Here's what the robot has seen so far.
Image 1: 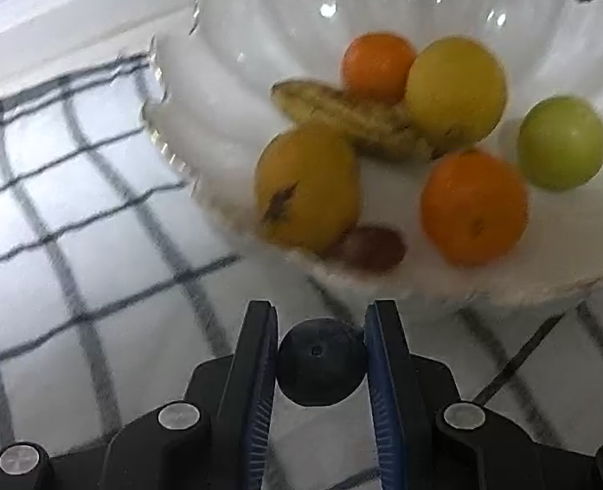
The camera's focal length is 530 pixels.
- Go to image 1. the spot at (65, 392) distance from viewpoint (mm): 215
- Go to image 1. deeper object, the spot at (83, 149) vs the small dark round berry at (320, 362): spot at (83, 149)
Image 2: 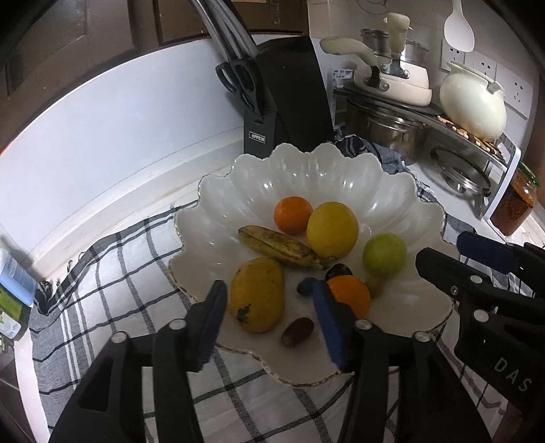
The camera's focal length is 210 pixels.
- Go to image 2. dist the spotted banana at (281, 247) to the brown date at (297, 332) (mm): 86
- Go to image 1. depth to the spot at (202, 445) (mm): 76
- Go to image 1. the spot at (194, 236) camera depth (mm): 265
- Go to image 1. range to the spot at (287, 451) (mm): 198
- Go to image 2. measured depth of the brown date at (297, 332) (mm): 155
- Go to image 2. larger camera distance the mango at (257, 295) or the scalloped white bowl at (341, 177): scalloped white bowl
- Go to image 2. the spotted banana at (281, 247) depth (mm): 208
